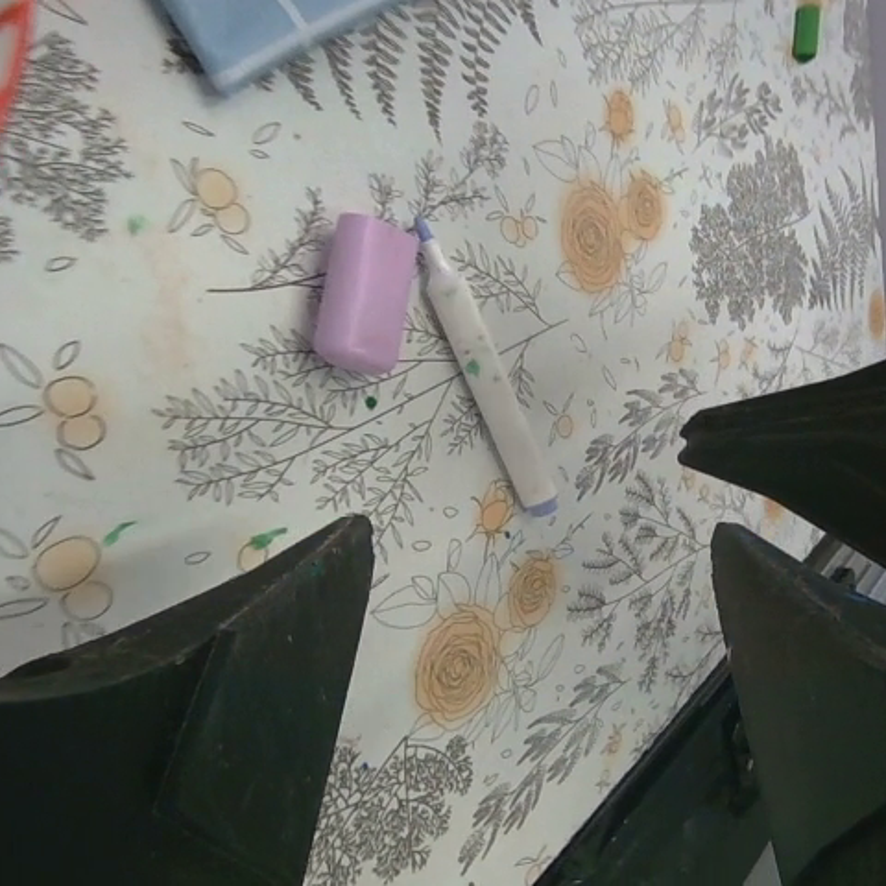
Prompt: If the gripper swept sideways toward the lilac pen cap at (x=373, y=253), which of its sides, right or left, would the gripper reach last, as seen from the camera?
Response: left

Prompt: Swiping the lilac pen cap at (x=373, y=253) toward the gripper: right or left, from the camera's view?
Response: right

